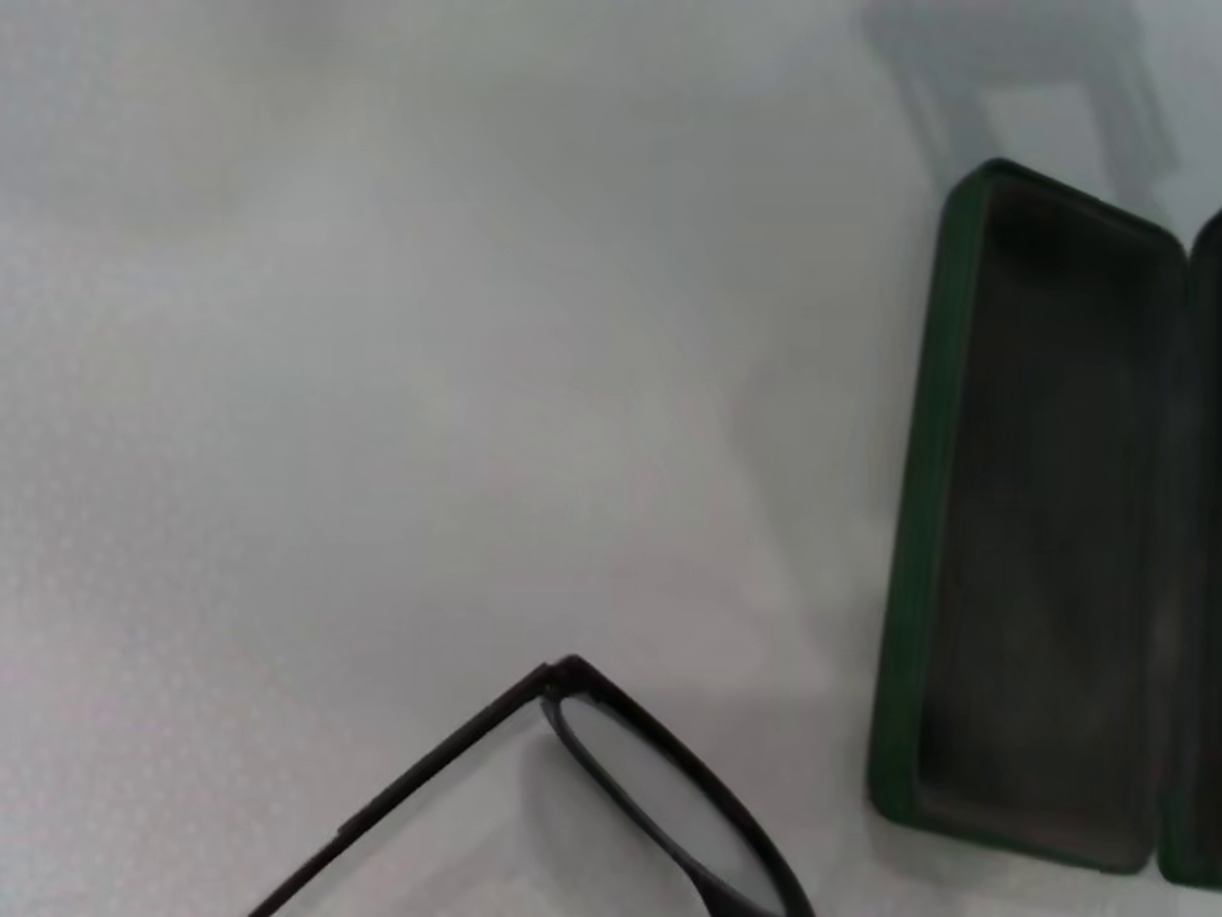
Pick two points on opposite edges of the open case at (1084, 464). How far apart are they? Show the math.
Real size ≈ 16.1 cm
Edges: (1041, 855), (1113, 209)
Apparent size = sqrt((1113 - 1041)^2 + (855 - 209)^2) = 650 px
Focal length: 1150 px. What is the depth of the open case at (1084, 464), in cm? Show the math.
Depth = focal length * real size / apparent size = 1150 * 16.1 / 650 = 28.5 cm
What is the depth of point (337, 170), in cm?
23.2
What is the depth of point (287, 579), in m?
0.213
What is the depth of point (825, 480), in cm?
26.1
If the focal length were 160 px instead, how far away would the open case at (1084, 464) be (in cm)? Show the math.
Depth = focal length * real size / apparent size = 160 * 16.1 / 650 = 4.0 cm
